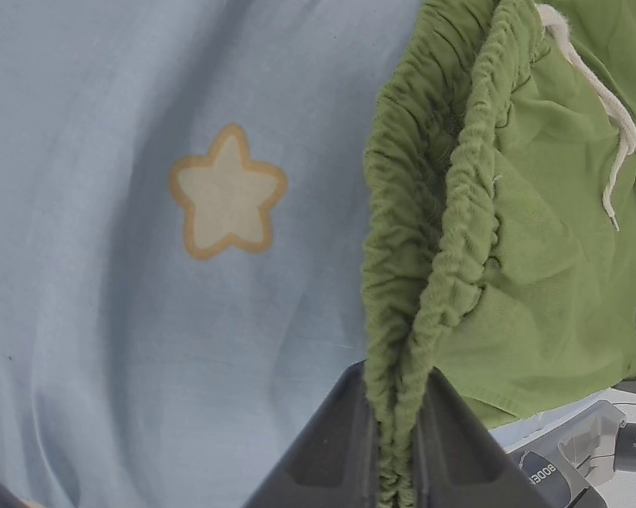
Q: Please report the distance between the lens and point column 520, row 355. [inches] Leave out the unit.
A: 3.6
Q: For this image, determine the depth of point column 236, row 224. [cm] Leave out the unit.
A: 9.6
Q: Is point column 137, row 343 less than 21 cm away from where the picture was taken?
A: Yes.
